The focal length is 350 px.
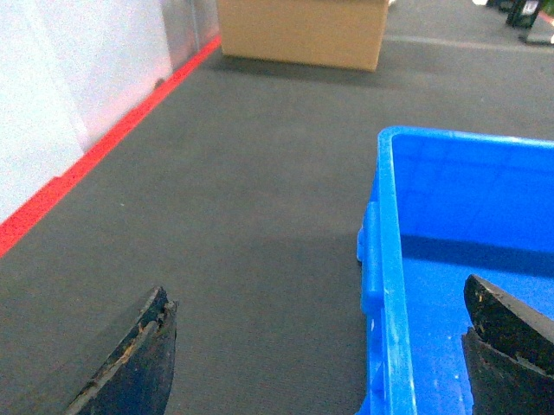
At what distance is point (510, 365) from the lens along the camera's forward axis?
84 millimetres

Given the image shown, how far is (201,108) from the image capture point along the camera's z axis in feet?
2.594

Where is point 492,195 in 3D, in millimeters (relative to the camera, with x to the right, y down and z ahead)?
(242, -23, 409)

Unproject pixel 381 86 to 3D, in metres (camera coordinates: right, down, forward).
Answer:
(0.243, -0.331, 0.887)

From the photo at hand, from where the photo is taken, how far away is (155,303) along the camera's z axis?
0.286 feet

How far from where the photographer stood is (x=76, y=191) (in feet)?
1.876

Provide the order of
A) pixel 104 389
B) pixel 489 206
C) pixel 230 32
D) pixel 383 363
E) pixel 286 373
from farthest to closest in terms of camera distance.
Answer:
pixel 230 32
pixel 489 206
pixel 286 373
pixel 383 363
pixel 104 389

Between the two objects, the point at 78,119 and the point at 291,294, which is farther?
the point at 78,119

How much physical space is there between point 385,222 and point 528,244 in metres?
0.295

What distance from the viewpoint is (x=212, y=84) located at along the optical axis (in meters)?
0.883

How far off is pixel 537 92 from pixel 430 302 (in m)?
0.796

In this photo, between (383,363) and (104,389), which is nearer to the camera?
(104,389)

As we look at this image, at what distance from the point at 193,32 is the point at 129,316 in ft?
3.583

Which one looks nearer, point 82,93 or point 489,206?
point 489,206

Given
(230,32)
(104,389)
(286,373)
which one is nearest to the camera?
(104,389)

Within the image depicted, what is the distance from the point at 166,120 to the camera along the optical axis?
754mm

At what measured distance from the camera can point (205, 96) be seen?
835 millimetres

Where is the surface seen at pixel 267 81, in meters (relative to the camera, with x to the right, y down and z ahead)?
(-0.048, -0.344, 0.893)

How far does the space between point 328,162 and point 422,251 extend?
24.6 cm

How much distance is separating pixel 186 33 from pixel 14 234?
2.343ft

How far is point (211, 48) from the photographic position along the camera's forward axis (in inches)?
42.56

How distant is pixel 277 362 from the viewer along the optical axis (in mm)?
359
